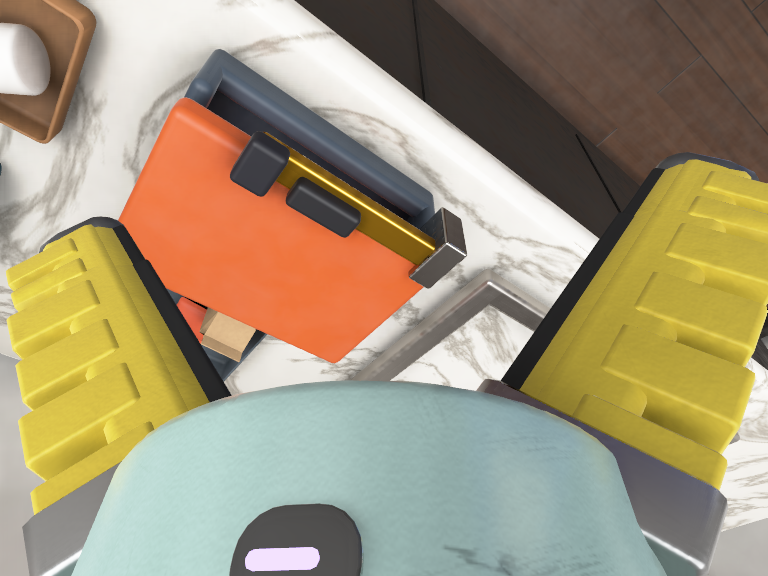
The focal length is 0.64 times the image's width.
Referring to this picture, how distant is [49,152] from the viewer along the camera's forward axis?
0.526m

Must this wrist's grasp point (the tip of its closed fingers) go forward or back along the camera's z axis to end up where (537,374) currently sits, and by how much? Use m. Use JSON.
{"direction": "back", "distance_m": 0.050}

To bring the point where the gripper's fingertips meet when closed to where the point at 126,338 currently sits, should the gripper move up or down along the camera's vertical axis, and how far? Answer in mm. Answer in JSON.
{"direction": "down", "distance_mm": 19}

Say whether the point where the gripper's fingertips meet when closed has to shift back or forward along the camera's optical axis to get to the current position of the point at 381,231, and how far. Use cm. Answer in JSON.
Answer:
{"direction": "forward", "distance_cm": 30.7}

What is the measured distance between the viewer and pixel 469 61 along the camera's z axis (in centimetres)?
105.1

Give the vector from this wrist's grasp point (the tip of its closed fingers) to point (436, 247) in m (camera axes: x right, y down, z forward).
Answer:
(0.046, -0.024, 0.319)

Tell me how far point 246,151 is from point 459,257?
19.7cm

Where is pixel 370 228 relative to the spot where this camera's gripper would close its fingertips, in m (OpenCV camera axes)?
(-0.011, -0.039, 0.305)

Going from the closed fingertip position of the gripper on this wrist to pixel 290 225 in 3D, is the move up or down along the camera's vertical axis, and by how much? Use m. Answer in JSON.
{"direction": "up", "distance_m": 0.042}

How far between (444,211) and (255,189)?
175mm

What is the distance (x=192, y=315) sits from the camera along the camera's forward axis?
672mm

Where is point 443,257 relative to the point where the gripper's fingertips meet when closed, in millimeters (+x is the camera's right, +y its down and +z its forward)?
(53, -16, 320)

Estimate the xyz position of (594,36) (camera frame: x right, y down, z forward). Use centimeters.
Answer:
(54.8, -65.4, 129.9)

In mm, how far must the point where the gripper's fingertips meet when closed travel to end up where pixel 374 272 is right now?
344

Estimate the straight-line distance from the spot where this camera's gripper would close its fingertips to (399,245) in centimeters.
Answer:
31.9

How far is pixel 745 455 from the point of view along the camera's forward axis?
0.960m

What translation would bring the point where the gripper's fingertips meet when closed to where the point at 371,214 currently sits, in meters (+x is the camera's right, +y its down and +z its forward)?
(-0.010, -0.050, 0.295)

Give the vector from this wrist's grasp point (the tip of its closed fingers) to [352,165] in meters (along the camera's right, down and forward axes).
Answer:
(-0.030, -0.108, 0.368)

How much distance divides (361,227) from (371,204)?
2.3 centimetres

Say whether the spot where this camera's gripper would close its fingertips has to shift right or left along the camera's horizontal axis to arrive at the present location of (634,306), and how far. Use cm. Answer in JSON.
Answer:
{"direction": "right", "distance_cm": 3.6}
